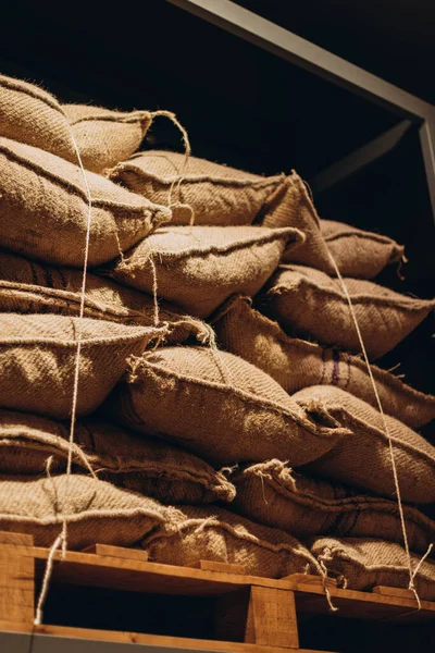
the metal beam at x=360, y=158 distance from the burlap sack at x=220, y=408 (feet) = 4
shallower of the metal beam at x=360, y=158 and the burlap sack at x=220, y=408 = burlap sack
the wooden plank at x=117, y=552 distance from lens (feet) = 7
